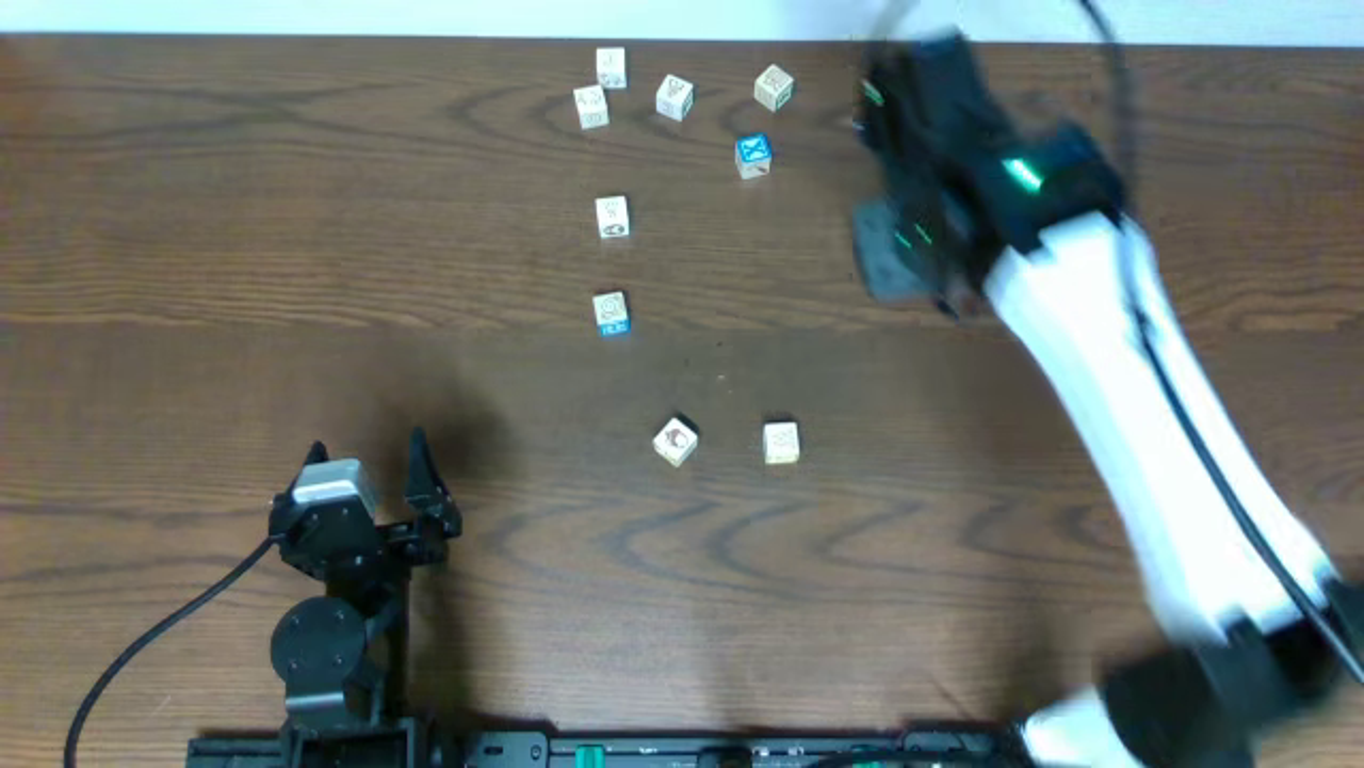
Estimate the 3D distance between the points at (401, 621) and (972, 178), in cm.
48.0
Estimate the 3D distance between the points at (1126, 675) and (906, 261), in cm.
28.6
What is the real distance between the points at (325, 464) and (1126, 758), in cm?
58.6
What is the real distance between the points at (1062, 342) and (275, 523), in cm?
53.7
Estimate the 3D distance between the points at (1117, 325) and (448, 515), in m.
0.48
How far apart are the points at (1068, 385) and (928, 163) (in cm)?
15.4
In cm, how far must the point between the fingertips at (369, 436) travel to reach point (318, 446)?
3.8
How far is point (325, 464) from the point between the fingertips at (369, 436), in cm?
4.0
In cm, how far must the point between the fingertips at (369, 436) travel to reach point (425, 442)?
4.5
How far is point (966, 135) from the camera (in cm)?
53.3
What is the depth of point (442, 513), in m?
0.71
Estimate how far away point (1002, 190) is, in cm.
47.5
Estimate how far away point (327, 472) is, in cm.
75.6
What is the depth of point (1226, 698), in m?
0.42
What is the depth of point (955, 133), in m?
0.53
